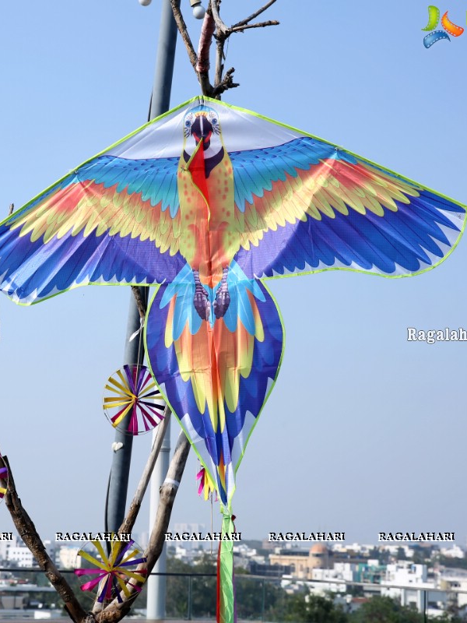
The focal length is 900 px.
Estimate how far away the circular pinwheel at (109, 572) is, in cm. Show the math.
Endpoints: (74, 572), (141, 572)
True size ~ 29.2 cm
Size in pixels = 141 - 74 = 67 px
Distance = focal length * true size / size in pixels = 900 * 29.2 / 67 = 392.2 cm
